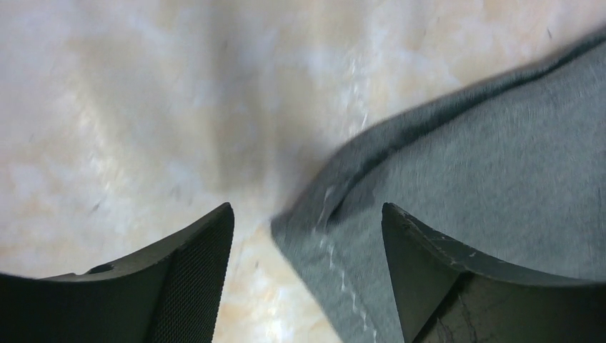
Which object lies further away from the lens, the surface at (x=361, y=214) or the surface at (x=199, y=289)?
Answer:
The surface at (x=361, y=214)
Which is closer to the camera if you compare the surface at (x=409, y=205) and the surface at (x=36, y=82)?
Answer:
The surface at (x=36, y=82)
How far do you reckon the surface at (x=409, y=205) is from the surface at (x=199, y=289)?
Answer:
0.132m
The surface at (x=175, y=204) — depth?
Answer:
0.161m
